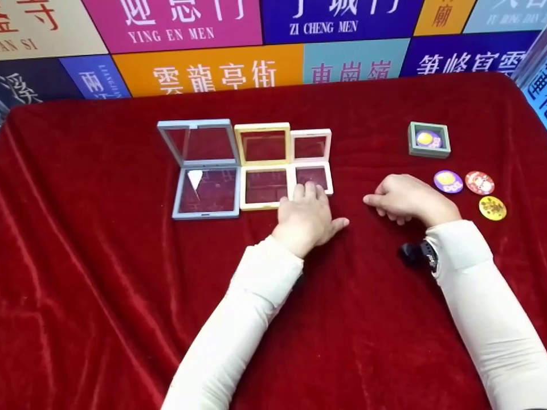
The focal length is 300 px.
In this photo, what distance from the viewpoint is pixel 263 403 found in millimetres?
361

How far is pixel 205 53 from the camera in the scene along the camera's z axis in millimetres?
630

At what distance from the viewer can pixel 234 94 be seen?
0.679 meters

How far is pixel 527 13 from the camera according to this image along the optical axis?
22.65 inches

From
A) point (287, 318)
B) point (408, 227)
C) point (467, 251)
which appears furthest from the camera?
point (408, 227)

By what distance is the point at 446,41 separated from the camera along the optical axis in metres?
0.625

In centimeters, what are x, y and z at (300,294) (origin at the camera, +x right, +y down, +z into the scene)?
(3.9, 13.0, 43.3)

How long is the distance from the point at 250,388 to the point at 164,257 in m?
0.225

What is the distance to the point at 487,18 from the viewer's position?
1.906 feet

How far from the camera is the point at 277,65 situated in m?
0.651

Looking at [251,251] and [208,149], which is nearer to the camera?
[251,251]

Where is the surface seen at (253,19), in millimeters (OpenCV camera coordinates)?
(-37, -349, 576)

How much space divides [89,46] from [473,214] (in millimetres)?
767

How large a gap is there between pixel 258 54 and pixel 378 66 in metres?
0.267

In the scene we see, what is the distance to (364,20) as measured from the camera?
58.1 centimetres

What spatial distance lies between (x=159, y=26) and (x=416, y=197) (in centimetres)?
55.3

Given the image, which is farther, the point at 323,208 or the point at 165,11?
the point at 165,11

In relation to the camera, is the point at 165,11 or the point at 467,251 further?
the point at 165,11

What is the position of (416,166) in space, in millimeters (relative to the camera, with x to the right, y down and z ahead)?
(263, -71, 539)

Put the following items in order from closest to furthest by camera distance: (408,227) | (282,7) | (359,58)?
(408,227) → (282,7) → (359,58)

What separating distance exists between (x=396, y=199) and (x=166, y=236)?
36.1 cm

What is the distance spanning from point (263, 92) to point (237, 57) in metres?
0.086

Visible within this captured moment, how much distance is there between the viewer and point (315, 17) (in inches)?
22.59
